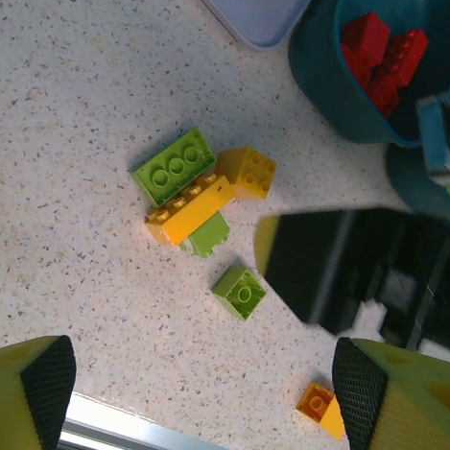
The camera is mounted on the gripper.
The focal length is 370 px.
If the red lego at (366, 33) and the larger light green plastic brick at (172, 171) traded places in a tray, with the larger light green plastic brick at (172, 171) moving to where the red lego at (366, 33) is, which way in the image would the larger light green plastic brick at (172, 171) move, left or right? Right
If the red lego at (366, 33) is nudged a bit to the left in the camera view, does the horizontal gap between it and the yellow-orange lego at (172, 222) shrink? Yes
